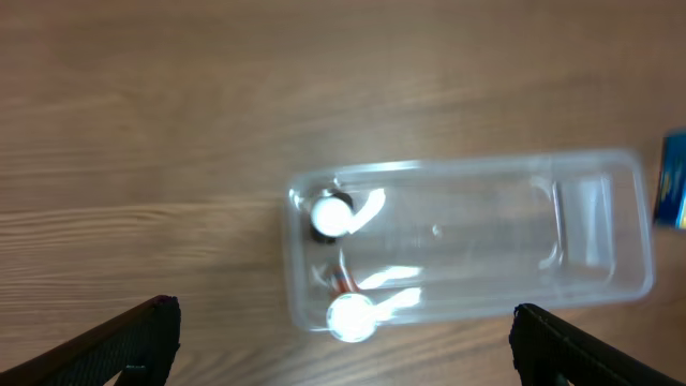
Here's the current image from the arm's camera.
In the image, the container at pixel 482,235 is, relative to the white cap at pixel 351,314, on the right.
the depth move for the white cap at pixel 351,314 to reach the container at pixel 482,235, relative to the camera, is farther
Vertical direction in the photo, the white cap at pixel 351,314 to the container at pixel 482,235: up.
